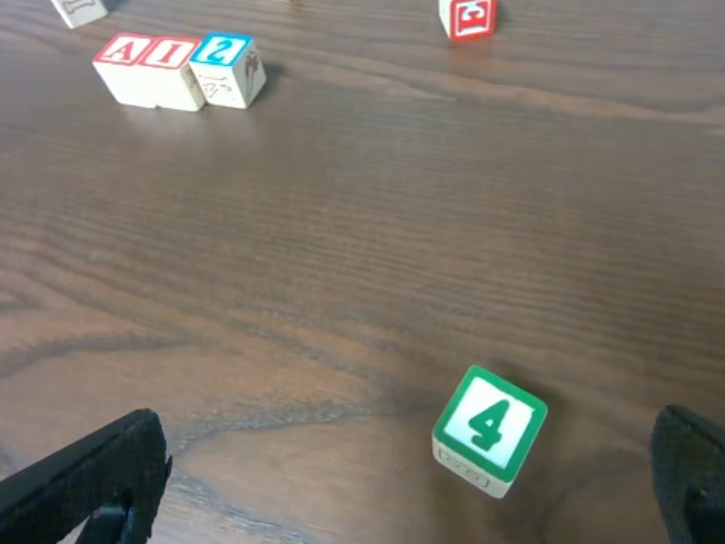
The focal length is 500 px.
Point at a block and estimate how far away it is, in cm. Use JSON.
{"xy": [488, 426], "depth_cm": 16.3}
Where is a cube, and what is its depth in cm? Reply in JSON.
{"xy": [464, 19], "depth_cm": 31.9}
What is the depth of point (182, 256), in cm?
24.8
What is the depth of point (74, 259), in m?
0.252
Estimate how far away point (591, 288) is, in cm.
22.3
